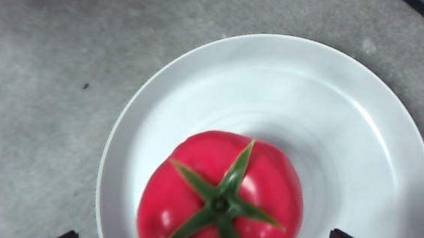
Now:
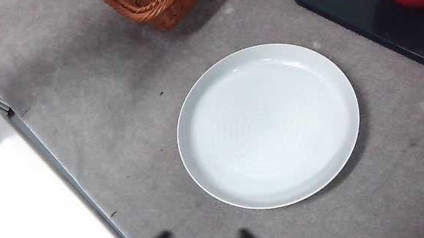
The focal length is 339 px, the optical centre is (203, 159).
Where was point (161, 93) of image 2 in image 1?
[86, 87]
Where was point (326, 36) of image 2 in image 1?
[389, 31]
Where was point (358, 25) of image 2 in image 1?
out of view
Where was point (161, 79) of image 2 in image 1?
[87, 59]
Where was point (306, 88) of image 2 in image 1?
[338, 132]
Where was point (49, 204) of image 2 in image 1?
out of view
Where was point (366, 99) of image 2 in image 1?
out of view
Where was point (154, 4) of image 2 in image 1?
out of view
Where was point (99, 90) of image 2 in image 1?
out of view
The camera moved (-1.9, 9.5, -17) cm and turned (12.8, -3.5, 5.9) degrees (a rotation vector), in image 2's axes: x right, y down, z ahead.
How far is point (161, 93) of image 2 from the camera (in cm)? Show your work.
Match in image 1: (86, 87)
Lens distortion: small
Corrected for the turn = (86, 87) rotated by (-12.8, 3.5, -5.9) degrees = (108, 175)
Shift in y = 175 − 93 = 82 px
Pixels from centre = 175 − 159 = 16 px
Depth = (focal length × move down − pixels from centre × move ahead) ÷ shift = (339 × 9.5 − 16 × (-17)) ÷ 82 = (3220.5 − (-272)) ÷ 82 = 3492.5 ÷ 82 = 42.6 cm
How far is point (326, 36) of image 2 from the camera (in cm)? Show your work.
Match in image 1: (389, 31)
Lens distortion: small
Corrected for the turn = (389, 31) rotated by (-12.8, 3.5, -5.9) degrees = (394, 91)
Shift in x = 394 − 326 = 68 px
Pixels from centre = 394 − 203 = 191 px
Depth = (focal length × move right − pixels from centre × move ahead) ÷ shift = (339 × (-1.9) − 191 × (-17)) ÷ 68 = (-644.1 − (-3247)) ÷ 68 = 2602.9 ÷ 68 = 38.3 cm
